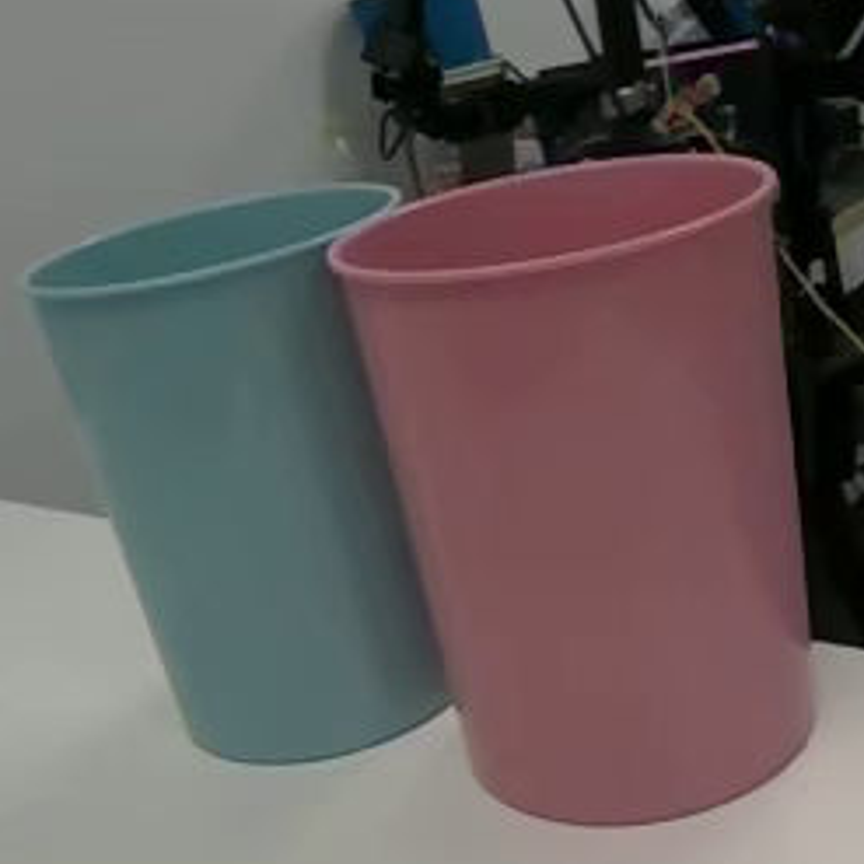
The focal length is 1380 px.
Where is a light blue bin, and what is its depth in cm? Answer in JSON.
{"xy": [243, 473], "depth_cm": 54.9}
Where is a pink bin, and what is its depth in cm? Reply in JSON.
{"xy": [589, 491], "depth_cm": 46.4}
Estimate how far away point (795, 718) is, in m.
0.542
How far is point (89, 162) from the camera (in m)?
1.803
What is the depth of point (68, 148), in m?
1.772
